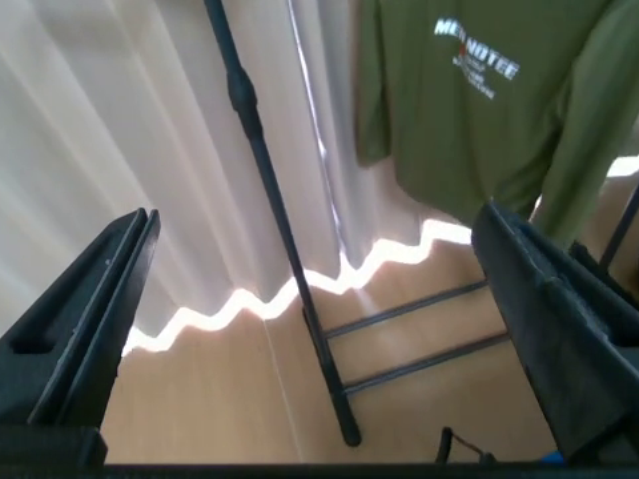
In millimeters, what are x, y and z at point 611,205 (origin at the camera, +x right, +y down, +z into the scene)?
(791, -93, 1240)

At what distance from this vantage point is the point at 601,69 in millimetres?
441

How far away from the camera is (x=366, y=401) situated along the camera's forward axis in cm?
104.4

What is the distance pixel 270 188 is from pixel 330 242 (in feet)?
1.856

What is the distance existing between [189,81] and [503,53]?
0.475 metres

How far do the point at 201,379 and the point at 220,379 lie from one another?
5.3 cm

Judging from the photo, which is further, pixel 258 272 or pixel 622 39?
pixel 258 272

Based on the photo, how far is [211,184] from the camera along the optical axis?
2.828 feet

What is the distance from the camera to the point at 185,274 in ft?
3.377

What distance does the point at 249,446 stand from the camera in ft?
3.313

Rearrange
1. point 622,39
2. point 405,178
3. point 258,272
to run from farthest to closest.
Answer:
point 258,272, point 405,178, point 622,39

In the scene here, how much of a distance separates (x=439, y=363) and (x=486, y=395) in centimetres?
12.1

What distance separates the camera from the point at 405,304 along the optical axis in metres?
1.184

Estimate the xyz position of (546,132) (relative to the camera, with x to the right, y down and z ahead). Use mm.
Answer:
(264, -126, 529)

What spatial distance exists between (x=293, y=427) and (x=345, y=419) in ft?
0.419

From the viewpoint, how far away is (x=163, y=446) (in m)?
1.034

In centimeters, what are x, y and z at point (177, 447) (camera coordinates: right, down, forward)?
(-34.9, 51.2, 103.0)

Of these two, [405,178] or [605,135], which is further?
[405,178]

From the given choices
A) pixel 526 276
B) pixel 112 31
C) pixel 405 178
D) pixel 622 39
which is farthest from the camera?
pixel 405 178

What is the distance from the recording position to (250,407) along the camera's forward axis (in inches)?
41.92

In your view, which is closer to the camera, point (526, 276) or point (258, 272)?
point (526, 276)

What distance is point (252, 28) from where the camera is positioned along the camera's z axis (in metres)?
0.681

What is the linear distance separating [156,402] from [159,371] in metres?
0.084
